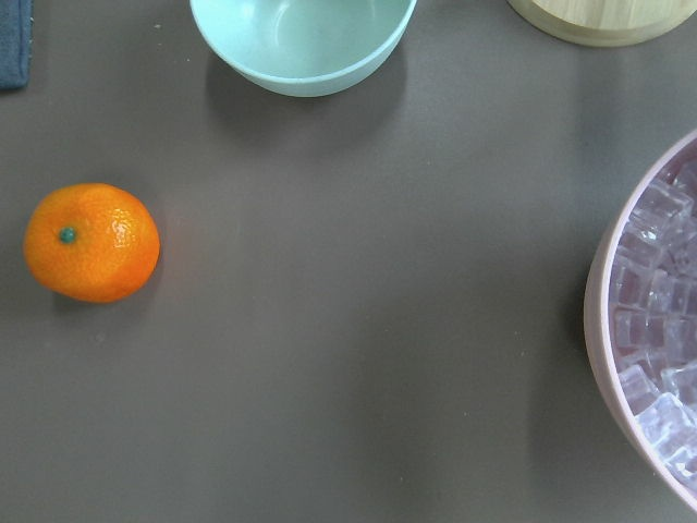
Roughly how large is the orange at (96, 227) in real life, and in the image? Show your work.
Actual span ≈ 6.8 cm
Edges: (74, 298), (111, 185)
Apparent span = √((111 − 74)² + (298 − 185)²) = 119 px
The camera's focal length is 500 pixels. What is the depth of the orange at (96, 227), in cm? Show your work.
Depth = focal length × actual span ÷ apparent span = 500 × 6.8 ÷ 119 = 28.6 cm
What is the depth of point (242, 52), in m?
0.318
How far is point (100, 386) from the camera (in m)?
0.320
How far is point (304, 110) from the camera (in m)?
0.338
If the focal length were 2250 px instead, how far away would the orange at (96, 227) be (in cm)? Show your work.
Depth = focal length × actual span ÷ apparent span = 2250 × 6.8 ÷ 119 = 128.6 cm
